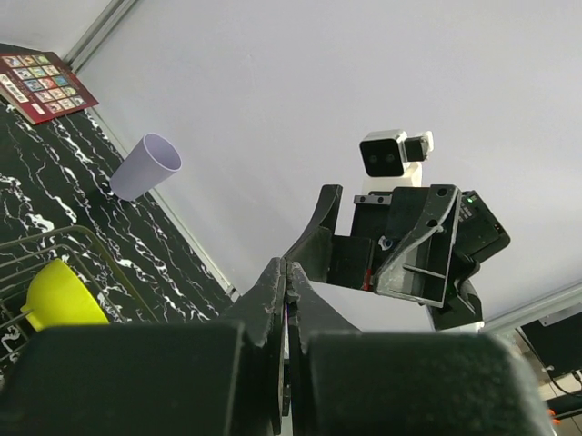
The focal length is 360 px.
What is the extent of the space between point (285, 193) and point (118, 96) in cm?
45.4

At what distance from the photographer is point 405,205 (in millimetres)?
324

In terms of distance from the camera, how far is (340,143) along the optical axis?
748 millimetres

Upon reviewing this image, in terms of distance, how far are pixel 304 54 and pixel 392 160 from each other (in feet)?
1.508

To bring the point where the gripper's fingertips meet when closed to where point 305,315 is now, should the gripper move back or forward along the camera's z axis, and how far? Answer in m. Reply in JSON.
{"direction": "back", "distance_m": 0.063}

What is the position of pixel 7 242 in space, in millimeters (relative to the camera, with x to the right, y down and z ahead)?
(-381, 29, 469)

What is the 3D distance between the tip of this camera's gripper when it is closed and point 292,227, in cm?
68.3

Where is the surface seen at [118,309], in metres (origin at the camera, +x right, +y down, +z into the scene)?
(-0.276, 0.140, 0.560)

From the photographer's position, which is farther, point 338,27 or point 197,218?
point 197,218

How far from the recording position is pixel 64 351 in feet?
0.104

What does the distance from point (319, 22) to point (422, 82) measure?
0.757 feet

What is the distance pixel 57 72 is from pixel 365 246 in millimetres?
754

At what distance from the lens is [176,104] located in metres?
0.800

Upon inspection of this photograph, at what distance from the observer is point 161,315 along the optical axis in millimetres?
622

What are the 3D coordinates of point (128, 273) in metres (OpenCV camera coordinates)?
(-0.284, 0.091, 0.613)

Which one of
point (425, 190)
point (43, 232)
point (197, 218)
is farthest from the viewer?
point (197, 218)

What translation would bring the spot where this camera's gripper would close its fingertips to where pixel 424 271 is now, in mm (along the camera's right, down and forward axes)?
(104, 19, 125)

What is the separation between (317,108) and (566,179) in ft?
1.651

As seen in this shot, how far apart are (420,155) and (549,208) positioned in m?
0.525

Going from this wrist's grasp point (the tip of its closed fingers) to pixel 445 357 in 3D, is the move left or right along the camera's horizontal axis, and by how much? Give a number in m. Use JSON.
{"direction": "right", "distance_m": 0.016}

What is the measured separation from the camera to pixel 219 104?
0.779 meters

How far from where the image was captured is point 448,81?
26.22 inches

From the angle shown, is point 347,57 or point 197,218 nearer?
point 347,57

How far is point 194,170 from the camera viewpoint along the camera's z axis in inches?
33.09

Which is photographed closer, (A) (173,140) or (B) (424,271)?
(B) (424,271)

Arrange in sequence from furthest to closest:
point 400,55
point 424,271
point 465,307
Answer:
1. point 400,55
2. point 465,307
3. point 424,271

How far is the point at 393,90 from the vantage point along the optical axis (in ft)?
2.273
